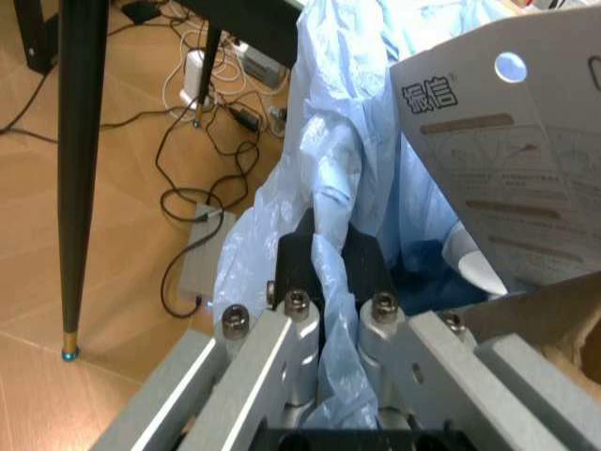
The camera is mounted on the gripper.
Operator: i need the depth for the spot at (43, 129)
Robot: The camera is 94.2 cm from the spot at (43, 129).
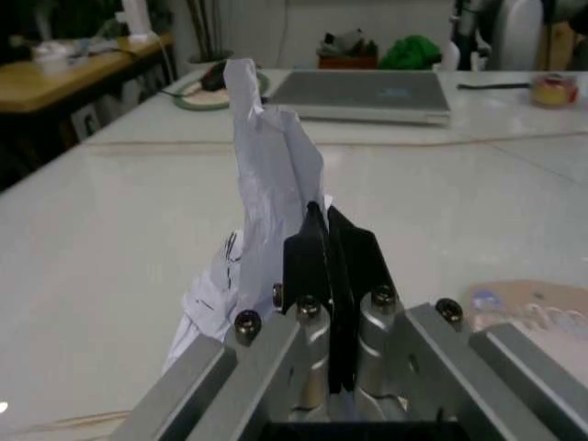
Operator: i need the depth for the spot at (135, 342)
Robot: The camera is 23.0 cm from the spot at (135, 342).
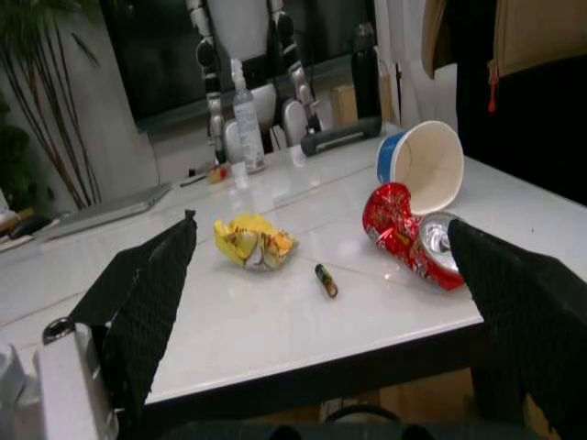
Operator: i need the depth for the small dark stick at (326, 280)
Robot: The camera is 27.7 cm from the small dark stick at (326, 280).
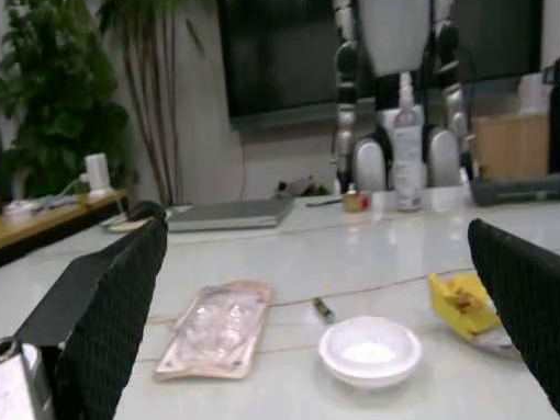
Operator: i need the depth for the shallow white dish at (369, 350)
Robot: The camera is 34.7 cm from the shallow white dish at (369, 350).
